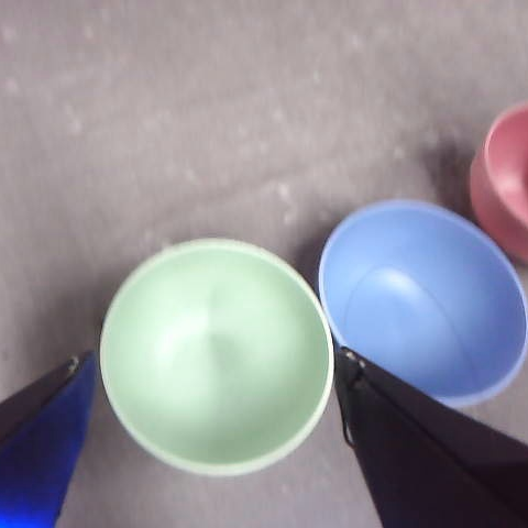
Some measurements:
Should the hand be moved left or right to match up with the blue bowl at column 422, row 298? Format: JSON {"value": "right"}
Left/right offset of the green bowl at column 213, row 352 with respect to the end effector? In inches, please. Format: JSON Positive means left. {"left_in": 0.1}
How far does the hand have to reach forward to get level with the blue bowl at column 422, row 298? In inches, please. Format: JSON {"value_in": 10.8}
